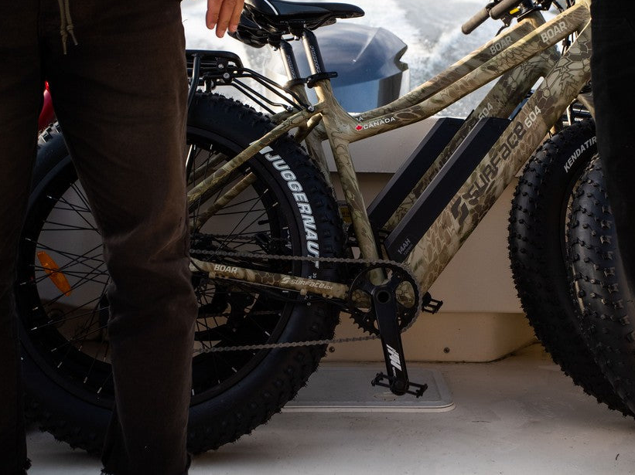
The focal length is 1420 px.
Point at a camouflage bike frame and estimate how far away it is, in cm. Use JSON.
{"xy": [422, 102], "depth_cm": 293.7}
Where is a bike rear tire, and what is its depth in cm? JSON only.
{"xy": [220, 305], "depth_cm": 292.8}
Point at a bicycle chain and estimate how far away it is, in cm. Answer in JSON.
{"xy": [313, 259], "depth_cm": 275.6}
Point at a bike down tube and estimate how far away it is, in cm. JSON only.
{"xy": [502, 161], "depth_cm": 288.3}
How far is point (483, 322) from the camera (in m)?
3.336
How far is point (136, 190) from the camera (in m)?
2.167
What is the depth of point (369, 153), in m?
3.188
